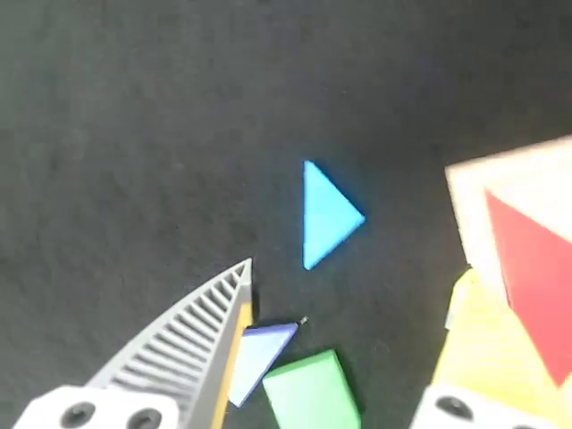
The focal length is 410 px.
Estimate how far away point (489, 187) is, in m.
0.17
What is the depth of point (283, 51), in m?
0.18
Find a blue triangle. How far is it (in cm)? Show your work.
Pixel: (328, 217)
Edges: (303, 214), (364, 214)
Size in the image = 364 - 303 = 61 px
Real size ≈ 2.6 cm
Distance = focal length · real size / size in the image = 410 · 2.6 / 61 = 17.5 cm
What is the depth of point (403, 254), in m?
0.18
